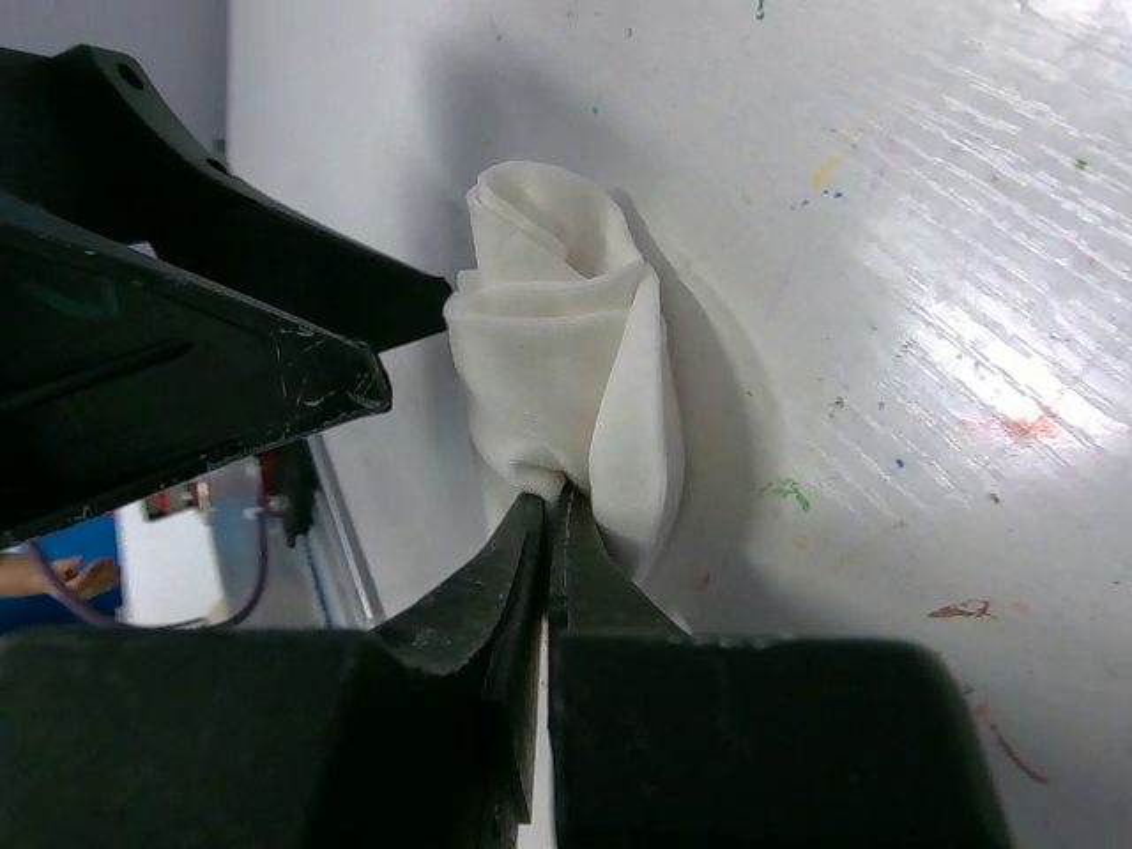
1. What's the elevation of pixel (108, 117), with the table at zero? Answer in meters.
0.09
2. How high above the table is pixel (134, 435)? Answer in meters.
0.09
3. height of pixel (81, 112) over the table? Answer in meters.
0.09
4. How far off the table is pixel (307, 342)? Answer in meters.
0.06
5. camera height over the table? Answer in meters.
0.09
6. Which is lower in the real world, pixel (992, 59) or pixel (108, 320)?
pixel (992, 59)
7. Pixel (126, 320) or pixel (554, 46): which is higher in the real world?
pixel (126, 320)
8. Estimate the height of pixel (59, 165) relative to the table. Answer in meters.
0.10
